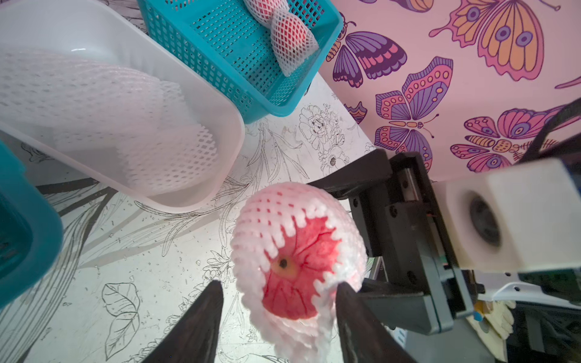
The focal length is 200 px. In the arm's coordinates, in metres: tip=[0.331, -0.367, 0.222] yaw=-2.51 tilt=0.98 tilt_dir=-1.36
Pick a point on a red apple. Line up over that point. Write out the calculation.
Red apple: at (298, 266)
Where the gripper would land: (281, 293)
Gap right in the image ≈ 0.005 m
Gap up in the image ≈ 0.011 m
Image right, in the arm's axes = (cos(yaw), sin(yaw)) = (cos(-2.51), sin(-2.51)) = (-0.807, -0.590)
Image up, in the arm's axes = (-sin(yaw), cos(yaw)) = (0.590, -0.807)
Move = gap right × image right + gap up × image up = 0.005 × (-0.807, -0.590) + 0.011 × (0.590, -0.807) = (0.002, -0.012) m
Goal = tip + move = (0.331, -0.367) + (0.002, -0.012) = (0.333, -0.379) m
Length of the move = √(0.002² + (-0.012)²) = 0.012 m
Lined up before moving (within 0.02 m)? 0.012 < 0.02, so yes
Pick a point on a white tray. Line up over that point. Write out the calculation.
White tray: at (220, 125)
Where the gripper would land: (281, 293)
Gap right in the image ≈ -0.004 m
Gap up in the image ≈ 0.188 m
Image right, in the arm's axes = (cos(yaw), sin(yaw)) = (cos(-2.51), sin(-2.51)) = (-0.807, -0.590)
Image up, in the arm's axes = (-sin(yaw), cos(yaw)) = (0.590, -0.807)
Move = gap right × image right + gap up × image up = -0.004 × (-0.807, -0.590) + 0.188 × (0.590, -0.807) = (0.114, -0.149) m
Goal = tip + move = (0.331, -0.367) + (0.114, -0.149) = (0.445, -0.516) m
Length of the move = √(0.114² + (-0.149)²) = 0.188 m
Lined up before moving (within 0.02 m)? 0.188 ≥ 0.02, so no
